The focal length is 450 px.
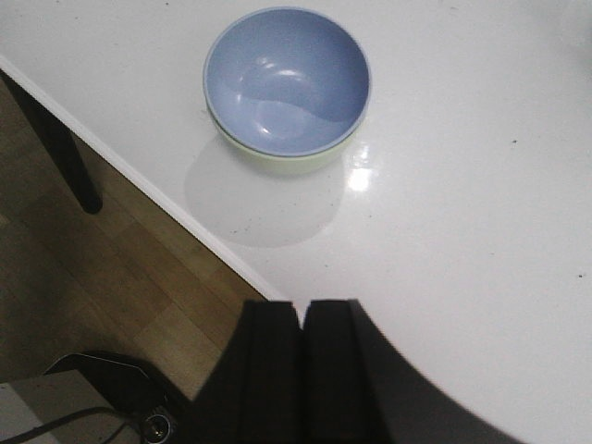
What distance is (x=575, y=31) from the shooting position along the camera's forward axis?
0.52 m

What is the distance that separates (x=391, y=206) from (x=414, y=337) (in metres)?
0.11

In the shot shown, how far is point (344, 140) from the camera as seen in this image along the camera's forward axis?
35.7 centimetres

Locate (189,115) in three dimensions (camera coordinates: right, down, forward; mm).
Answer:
(-100, -92, 438)

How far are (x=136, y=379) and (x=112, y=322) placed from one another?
199 mm

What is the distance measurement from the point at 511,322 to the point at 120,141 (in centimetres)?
36.5

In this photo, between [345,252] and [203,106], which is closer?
[345,252]

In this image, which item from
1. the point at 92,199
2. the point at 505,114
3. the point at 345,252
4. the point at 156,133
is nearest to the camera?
the point at 345,252

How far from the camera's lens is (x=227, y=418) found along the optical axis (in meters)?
0.07

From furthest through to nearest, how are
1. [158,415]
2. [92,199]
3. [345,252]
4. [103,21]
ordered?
[92,199], [158,415], [103,21], [345,252]

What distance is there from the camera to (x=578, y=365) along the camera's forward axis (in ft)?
1.12

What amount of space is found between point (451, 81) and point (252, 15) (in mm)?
222

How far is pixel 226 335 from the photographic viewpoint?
107.5 centimetres

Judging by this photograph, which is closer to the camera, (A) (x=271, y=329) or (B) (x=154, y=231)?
(A) (x=271, y=329)

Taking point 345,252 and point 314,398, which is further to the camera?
point 345,252

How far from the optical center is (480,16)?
1.727 feet

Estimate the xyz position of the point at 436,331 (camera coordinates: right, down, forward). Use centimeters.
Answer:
(10.9, 9.1, 34.8)

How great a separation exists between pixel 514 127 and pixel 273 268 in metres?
0.28

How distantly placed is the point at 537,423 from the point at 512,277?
10.8cm

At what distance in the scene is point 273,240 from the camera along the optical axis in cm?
37.8

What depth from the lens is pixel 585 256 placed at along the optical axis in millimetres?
385

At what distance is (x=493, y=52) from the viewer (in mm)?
499

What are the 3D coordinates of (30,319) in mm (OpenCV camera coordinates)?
(-614, 253, 1074)
